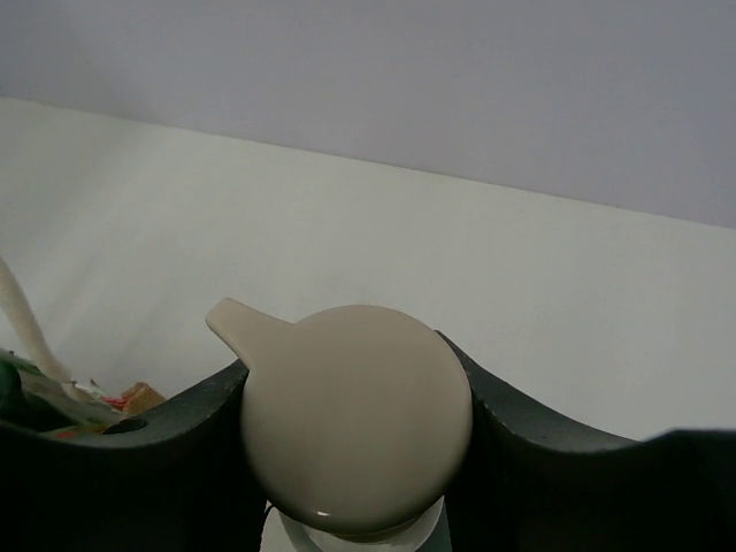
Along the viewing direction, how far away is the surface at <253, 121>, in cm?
54.4
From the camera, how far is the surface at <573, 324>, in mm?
405
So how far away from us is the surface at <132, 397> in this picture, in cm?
21.8
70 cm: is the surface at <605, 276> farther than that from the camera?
no
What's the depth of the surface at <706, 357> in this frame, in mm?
382
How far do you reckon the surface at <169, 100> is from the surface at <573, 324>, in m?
0.529
